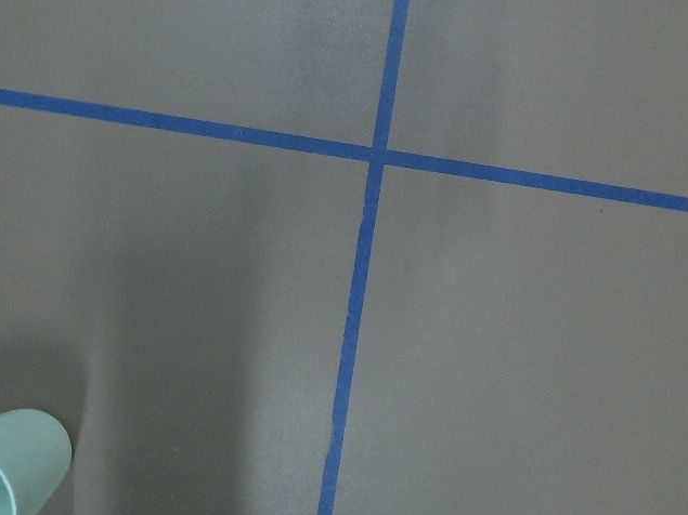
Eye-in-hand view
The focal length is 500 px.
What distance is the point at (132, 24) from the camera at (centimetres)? Somewhere near 32.7 centimeters.
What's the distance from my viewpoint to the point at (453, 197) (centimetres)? It's 34.2 centimeters away.
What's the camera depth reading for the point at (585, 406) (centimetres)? The camera is 35.0 centimeters from the point at (585, 406).
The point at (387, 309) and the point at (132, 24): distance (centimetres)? The distance is about 25.3 centimeters.
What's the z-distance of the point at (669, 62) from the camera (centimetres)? It's 35.0 centimeters away.
